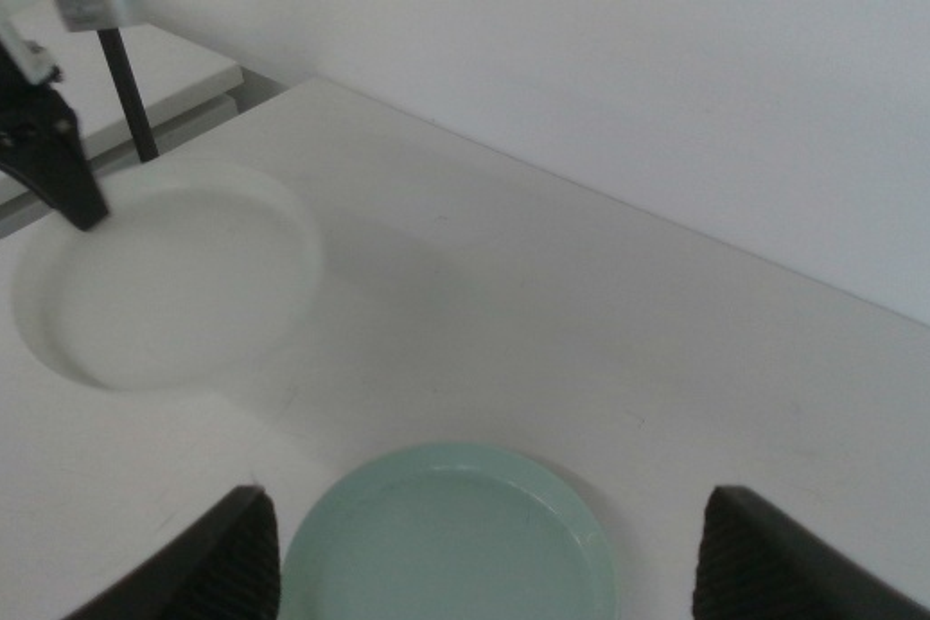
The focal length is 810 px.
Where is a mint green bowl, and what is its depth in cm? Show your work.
Location: (446, 549)
Edges: (291, 544), (607, 544)
Size in the image = 607 - 291 = 316 px
True size ~ 18.3 cm
Distance from the camera = focal length * true size / size in the image = 810 * 18.3 / 316 = 46.9 cm
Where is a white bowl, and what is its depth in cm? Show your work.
Location: (171, 270)
Edges: (124, 172), (209, 376)
Size in the image = sqrt((209 - 124)**2 + (376 - 172)**2) = 221 px
True size ~ 14.9 cm
Distance from the camera = focal length * true size / size in the image = 810 * 14.9 / 221 = 54.6 cm
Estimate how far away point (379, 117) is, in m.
0.842
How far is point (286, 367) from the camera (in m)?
0.594
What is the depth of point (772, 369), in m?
0.578
